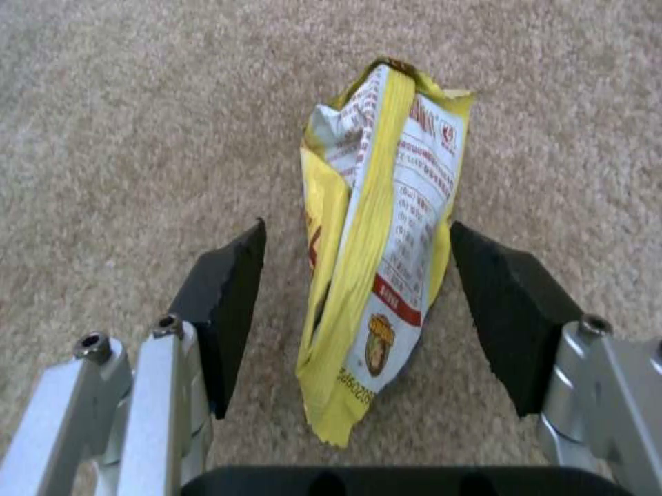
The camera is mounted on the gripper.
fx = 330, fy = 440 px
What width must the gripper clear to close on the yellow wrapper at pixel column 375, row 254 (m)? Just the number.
0.055
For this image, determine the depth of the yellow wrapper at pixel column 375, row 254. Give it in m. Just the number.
0.104
